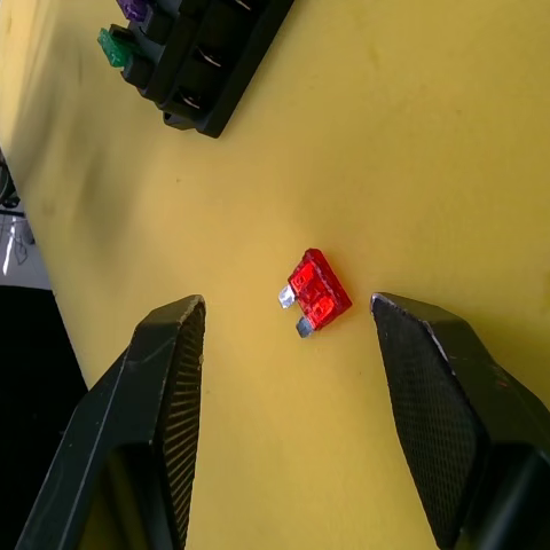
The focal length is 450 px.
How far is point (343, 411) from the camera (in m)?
0.110
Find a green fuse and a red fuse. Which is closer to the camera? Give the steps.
Green fuse: at (118, 50), depth ≈ 14.1 cm
Red fuse: at (314, 287), depth ≈ 11.6 cm
Compare the depths: 11.6 < 14.1
Closer: red fuse
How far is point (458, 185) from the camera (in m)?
0.092
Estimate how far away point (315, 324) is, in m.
0.115
